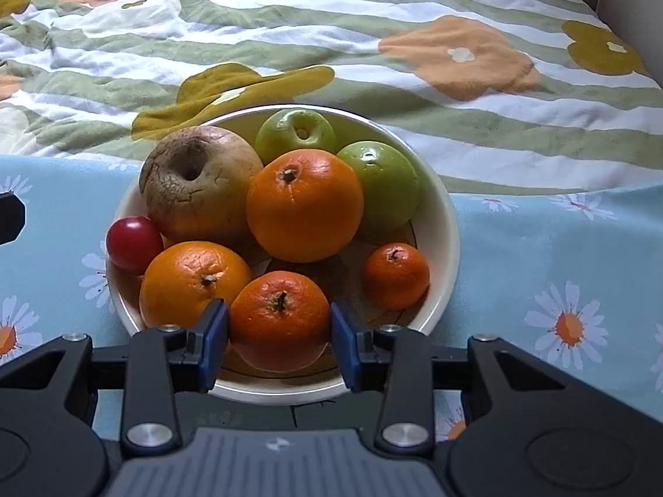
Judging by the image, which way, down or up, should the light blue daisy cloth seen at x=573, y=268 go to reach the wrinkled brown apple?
Up.
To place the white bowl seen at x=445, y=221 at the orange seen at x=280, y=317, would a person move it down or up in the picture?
Down.
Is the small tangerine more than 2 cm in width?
Yes.
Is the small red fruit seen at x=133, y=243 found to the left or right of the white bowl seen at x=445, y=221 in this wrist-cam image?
Left.
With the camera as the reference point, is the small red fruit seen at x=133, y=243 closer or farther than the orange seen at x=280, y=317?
Farther.
